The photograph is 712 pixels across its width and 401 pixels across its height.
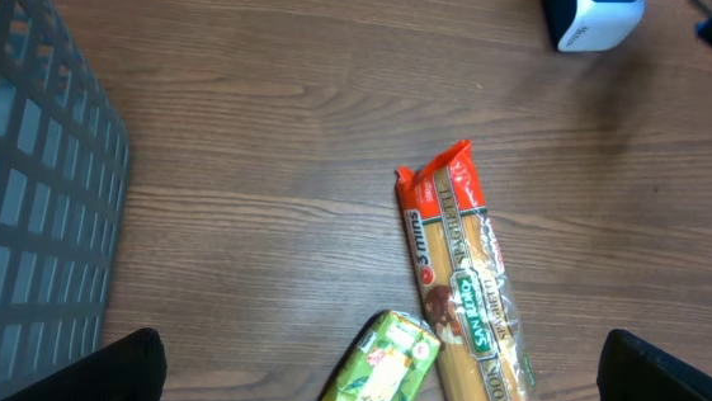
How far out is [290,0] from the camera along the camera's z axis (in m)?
0.461

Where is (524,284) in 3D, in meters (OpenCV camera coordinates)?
(0.176, 0.088, 0.419)

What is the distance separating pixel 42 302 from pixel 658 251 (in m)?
0.565

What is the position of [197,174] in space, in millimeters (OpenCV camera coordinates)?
(-151, -25, 402)

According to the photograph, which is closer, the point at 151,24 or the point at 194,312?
the point at 194,312

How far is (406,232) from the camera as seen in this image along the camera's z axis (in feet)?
1.358

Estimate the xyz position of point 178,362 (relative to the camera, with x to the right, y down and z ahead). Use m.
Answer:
(-0.154, 0.141, 0.362)

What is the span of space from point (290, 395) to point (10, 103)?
0.294m

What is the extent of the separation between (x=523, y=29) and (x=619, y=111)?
6.08 inches

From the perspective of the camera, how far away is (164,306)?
37.1 cm

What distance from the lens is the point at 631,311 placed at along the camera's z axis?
0.428m

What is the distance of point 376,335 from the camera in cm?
35.7

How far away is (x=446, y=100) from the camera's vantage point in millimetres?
458

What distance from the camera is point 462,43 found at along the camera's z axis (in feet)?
1.573

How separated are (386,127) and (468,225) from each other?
14.2cm

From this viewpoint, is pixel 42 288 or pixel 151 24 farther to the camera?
pixel 151 24

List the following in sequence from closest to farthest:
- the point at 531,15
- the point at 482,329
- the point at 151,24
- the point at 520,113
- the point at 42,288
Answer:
the point at 42,288, the point at 482,329, the point at 151,24, the point at 520,113, the point at 531,15

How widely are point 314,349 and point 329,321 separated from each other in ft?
0.092

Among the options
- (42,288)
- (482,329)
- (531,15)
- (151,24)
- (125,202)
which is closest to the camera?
(42,288)

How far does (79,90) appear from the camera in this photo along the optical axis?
27.9cm

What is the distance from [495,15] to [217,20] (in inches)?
12.69

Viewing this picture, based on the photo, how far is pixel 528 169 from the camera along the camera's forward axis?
45.2cm

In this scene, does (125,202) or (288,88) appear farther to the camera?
(288,88)
